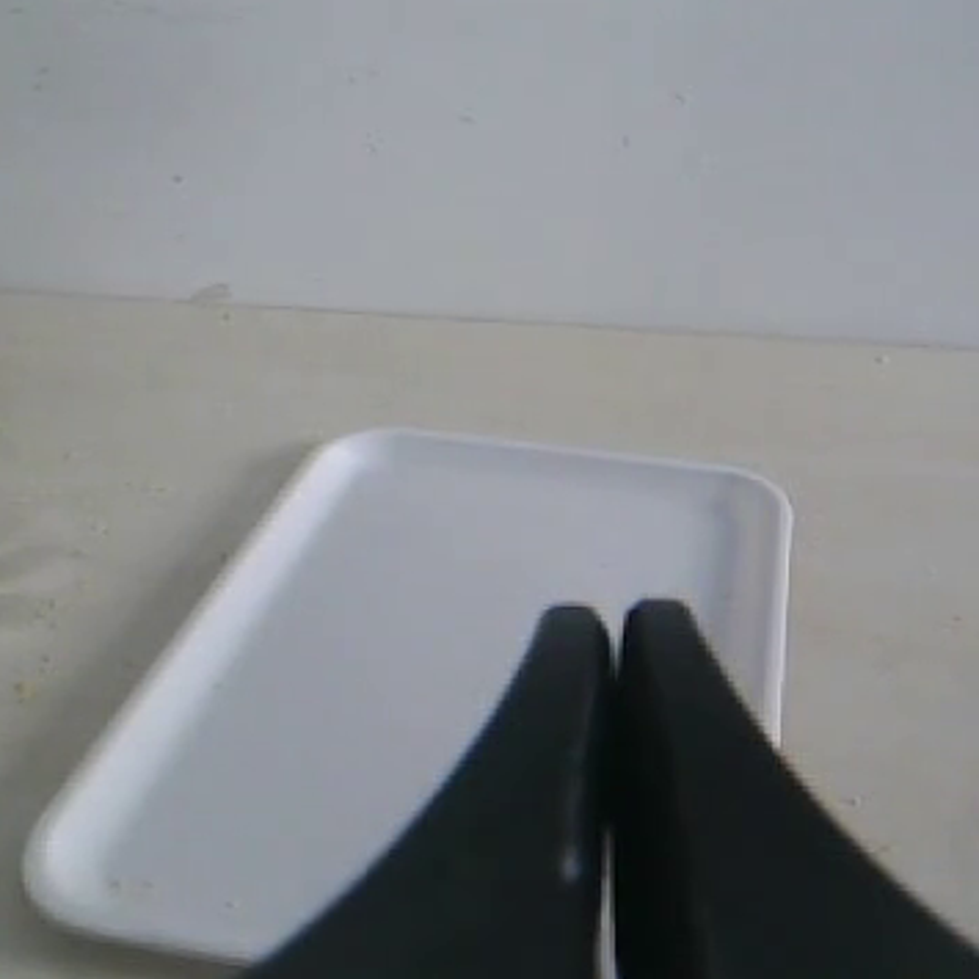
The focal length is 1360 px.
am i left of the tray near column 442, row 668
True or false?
false
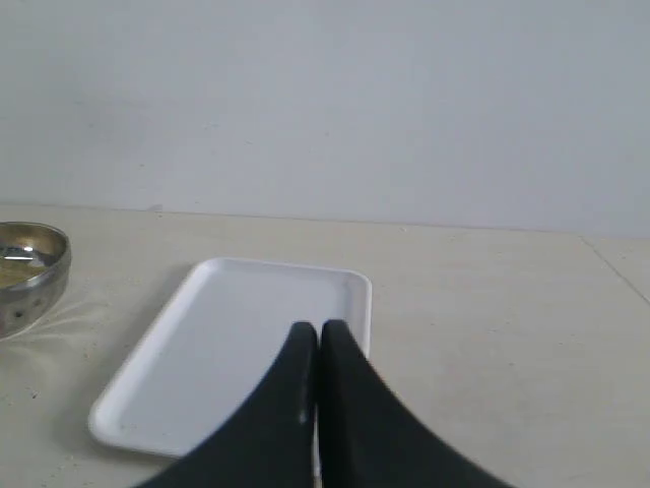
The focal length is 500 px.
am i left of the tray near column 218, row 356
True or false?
false
